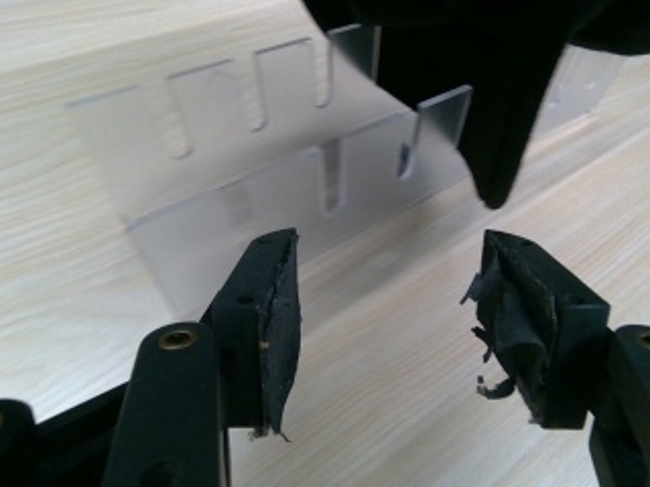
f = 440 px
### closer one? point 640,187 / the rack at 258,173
rack at 258,173

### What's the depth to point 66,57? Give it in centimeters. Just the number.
30.1

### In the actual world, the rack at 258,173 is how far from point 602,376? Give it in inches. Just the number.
4.4

